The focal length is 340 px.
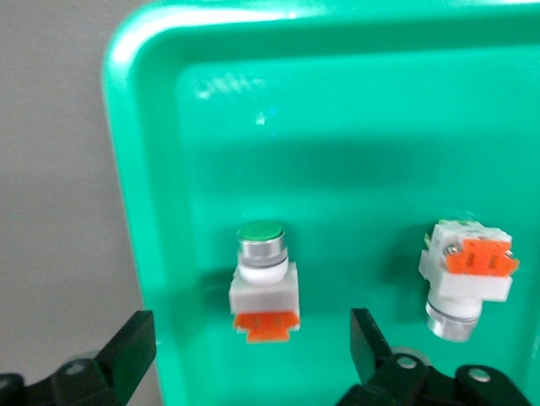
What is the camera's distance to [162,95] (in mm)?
171

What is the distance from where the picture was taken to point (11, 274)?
0.217m

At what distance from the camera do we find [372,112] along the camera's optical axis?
0.589 ft

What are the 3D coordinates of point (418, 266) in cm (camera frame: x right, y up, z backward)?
(9.1, -3.9, -20.6)

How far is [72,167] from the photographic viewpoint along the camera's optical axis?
19.5cm

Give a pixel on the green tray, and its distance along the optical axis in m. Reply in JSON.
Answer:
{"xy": [360, 122], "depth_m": 0.182}

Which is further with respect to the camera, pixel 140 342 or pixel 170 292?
pixel 170 292

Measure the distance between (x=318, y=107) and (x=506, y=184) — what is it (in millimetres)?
116

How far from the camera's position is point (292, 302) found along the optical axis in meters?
0.185

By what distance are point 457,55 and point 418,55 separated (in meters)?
0.020

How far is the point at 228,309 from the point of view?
0.717ft

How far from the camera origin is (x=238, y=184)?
19.4 cm

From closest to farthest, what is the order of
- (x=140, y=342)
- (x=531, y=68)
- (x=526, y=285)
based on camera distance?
(x=140, y=342), (x=531, y=68), (x=526, y=285)

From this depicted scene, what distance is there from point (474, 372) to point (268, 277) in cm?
10.6

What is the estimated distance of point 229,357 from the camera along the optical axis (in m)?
0.229

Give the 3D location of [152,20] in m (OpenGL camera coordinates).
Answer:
(-0.050, 0.078, -0.145)

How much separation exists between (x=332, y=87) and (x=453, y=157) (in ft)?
0.257

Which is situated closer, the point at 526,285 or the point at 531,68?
the point at 531,68
